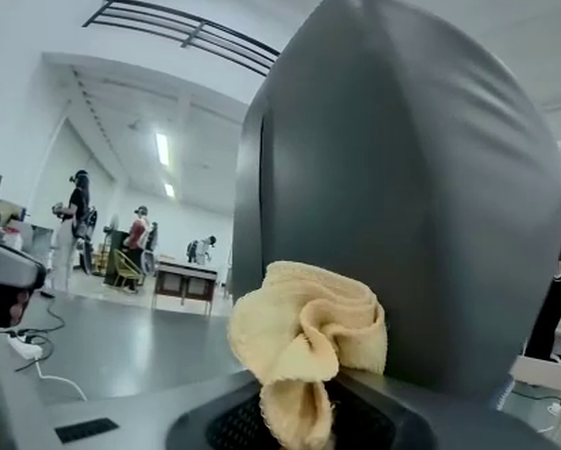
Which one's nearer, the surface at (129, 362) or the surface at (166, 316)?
The surface at (129, 362)
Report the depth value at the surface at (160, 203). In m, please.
6.25 metres
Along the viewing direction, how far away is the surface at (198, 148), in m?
3.97 metres
